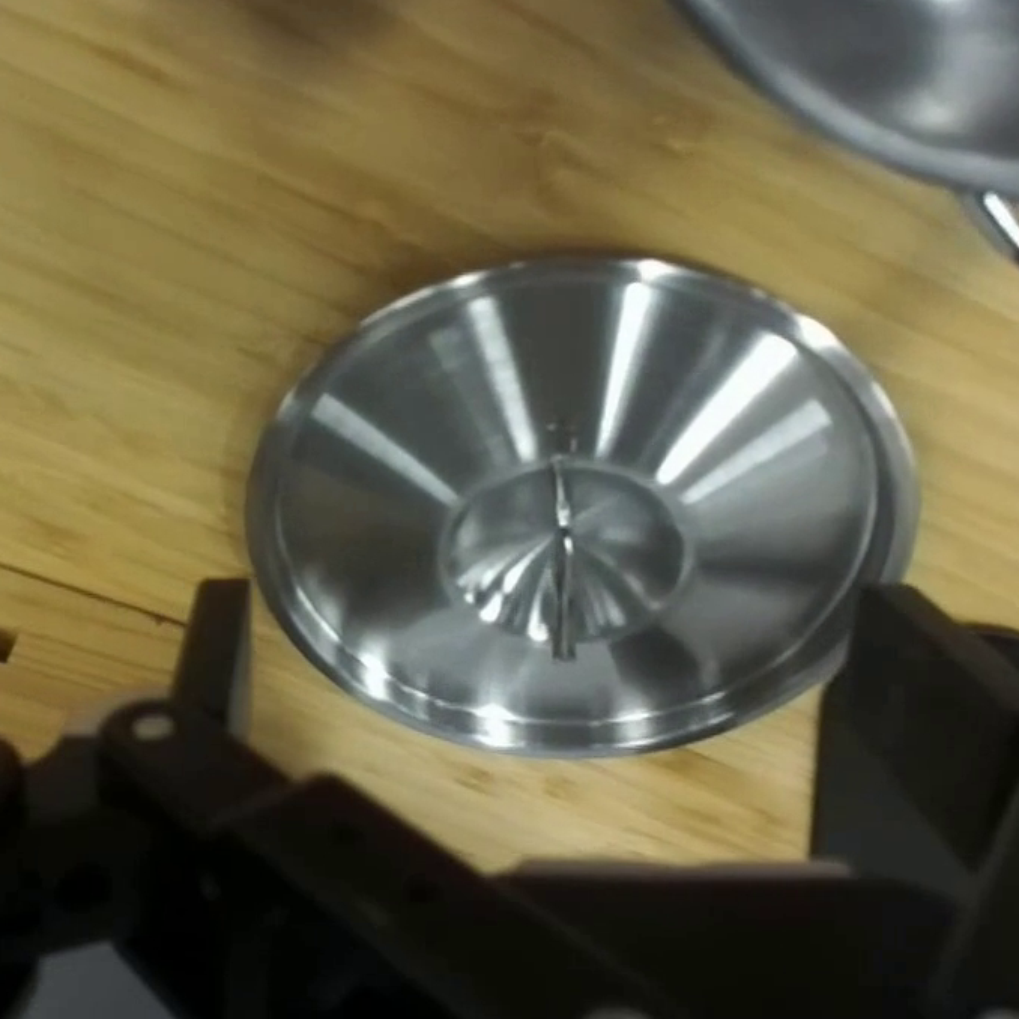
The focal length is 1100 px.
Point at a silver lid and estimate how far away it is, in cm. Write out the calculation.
Pixel: (729, 541)
Opposite edges: (245, 507), (914, 507)
Span in the image = 914 − 245 = 669 px
True span ≈ 12.2 cm
Depth = focal length × true span ÷ span in the image = 1100 × 12.2 ÷ 669 = 20.1 cm
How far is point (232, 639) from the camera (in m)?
0.14
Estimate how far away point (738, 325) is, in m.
0.18
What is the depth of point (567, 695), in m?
0.23
